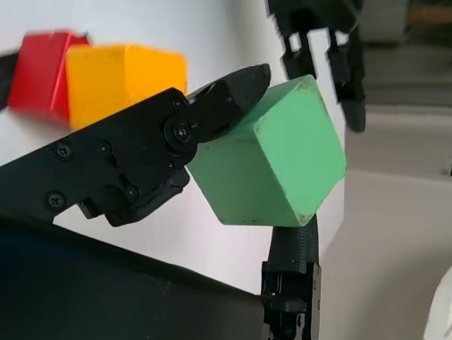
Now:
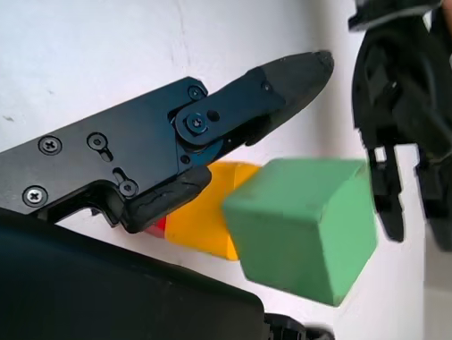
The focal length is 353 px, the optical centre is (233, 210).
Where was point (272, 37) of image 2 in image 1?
out of view
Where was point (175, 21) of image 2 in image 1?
out of view
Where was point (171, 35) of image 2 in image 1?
out of view
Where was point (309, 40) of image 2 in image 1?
out of view
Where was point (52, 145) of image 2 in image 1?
on the gripper
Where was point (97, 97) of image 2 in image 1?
out of view
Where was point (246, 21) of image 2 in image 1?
out of view
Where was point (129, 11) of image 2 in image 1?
out of view
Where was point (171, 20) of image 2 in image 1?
out of view
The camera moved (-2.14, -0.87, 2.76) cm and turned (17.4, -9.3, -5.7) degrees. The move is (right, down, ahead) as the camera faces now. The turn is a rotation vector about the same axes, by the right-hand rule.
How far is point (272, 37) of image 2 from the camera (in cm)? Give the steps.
Same point in image 1: out of view, so can't triangulate
Depth by eye ~ 32.0 cm
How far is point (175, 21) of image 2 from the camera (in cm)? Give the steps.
Same point in image 1: out of view, so can't triangulate
Depth by eye ~ 24.3 cm
